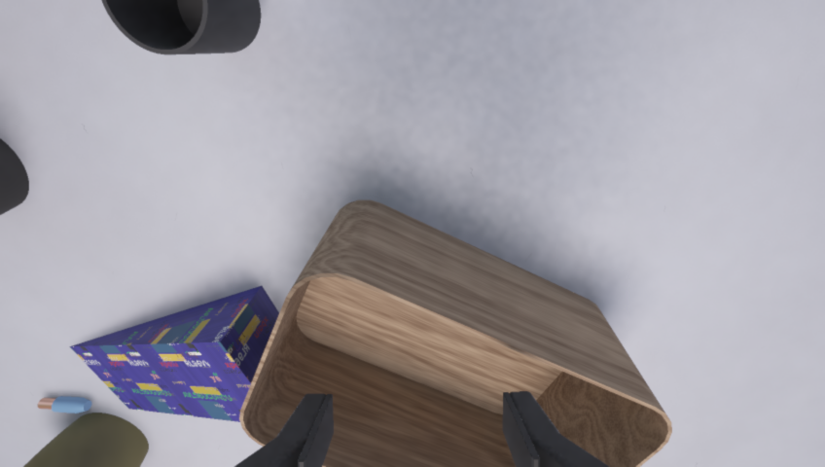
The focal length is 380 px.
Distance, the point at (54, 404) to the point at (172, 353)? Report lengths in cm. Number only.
16.1

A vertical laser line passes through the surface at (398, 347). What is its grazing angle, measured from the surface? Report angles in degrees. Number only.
90

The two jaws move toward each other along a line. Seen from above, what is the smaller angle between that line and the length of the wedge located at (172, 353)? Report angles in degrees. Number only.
20

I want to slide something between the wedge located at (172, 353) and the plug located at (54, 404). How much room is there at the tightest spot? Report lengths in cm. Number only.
2.0

